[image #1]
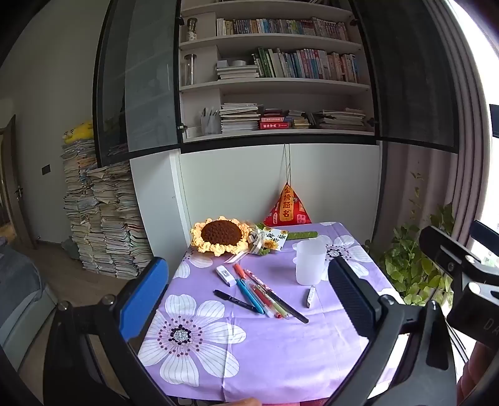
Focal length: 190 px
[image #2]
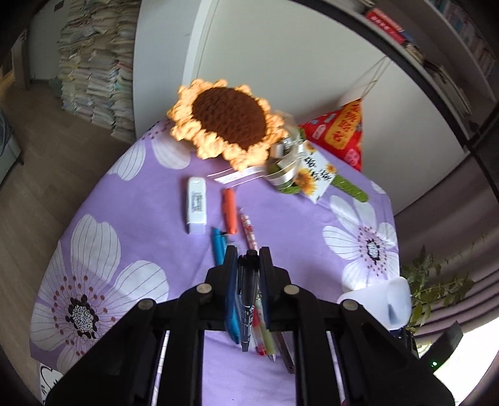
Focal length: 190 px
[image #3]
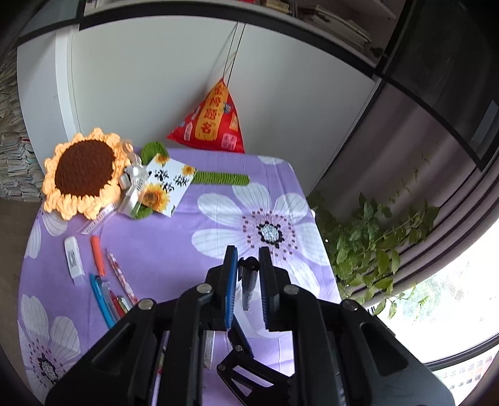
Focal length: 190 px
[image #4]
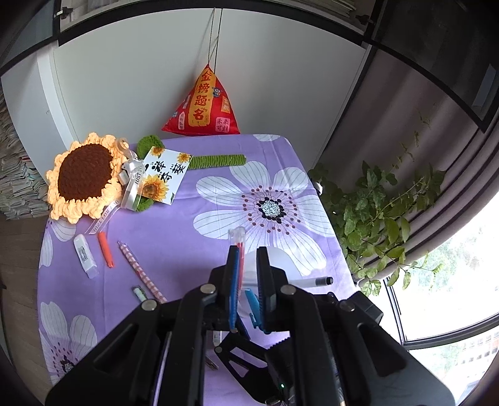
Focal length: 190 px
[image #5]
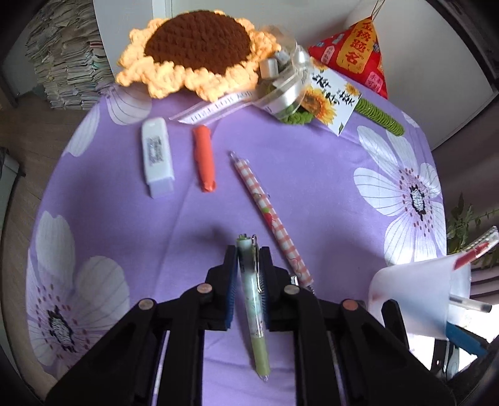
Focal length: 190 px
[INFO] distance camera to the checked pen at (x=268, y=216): 151 millimetres
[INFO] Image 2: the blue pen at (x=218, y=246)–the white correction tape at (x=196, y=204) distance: 57 millimetres
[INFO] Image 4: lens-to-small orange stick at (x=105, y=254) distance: 222 millimetres
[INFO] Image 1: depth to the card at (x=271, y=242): 581 millimetres
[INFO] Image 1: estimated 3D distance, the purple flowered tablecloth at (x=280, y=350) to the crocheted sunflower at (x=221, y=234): 374 millimetres
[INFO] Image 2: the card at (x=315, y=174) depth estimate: 315 millimetres
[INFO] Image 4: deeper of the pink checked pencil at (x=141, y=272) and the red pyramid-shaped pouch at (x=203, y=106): the red pyramid-shaped pouch
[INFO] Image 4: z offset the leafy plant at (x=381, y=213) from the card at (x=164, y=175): 158 millimetres
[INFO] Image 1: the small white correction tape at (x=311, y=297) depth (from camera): 368 millimetres
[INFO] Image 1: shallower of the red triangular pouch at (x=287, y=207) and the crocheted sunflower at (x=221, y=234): the crocheted sunflower
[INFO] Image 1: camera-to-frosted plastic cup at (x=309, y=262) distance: 399 millimetres
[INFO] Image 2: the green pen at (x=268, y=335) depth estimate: 181 millimetres
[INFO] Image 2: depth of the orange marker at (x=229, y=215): 243 millimetres
